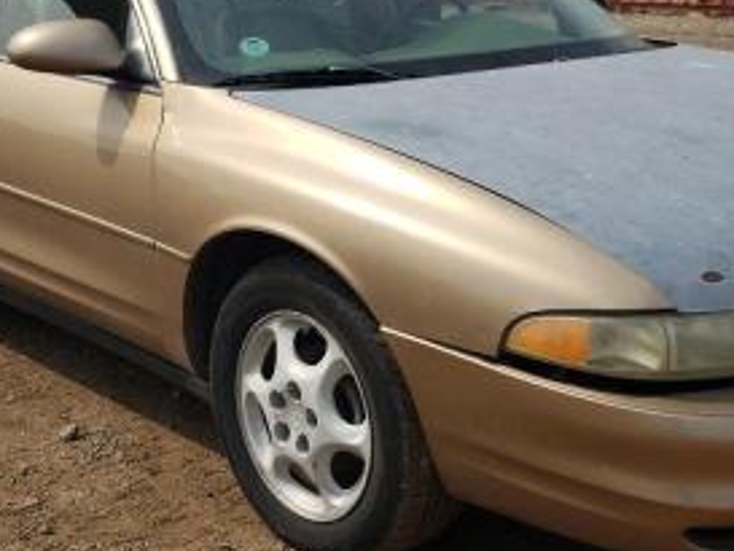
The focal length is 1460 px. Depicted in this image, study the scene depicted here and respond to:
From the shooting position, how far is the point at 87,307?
4028 mm

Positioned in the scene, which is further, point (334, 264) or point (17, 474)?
point (17, 474)

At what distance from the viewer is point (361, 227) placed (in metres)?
3.07

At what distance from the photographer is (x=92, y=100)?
3853mm

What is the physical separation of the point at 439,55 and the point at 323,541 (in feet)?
4.48

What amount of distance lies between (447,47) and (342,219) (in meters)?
1.04

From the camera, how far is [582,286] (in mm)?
2728

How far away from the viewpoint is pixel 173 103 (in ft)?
11.9

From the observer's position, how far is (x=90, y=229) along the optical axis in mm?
3892

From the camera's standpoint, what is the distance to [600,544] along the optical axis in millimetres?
2877

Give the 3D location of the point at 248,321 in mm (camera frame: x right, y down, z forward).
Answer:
(-276, 107, 3406)

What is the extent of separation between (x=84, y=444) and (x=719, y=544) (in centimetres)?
203

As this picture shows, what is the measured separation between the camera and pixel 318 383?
3259 millimetres

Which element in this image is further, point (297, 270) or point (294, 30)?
point (294, 30)

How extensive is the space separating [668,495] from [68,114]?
2016 mm

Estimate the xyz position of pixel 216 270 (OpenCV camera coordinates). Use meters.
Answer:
(-0.37, -0.01, 3.56)

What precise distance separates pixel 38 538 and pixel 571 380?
60.4 inches

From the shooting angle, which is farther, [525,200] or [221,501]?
[221,501]

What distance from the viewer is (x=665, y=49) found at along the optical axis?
437 centimetres

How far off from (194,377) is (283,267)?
0.57m

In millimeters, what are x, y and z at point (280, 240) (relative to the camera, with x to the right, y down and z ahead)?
(-196, -80, 3324)
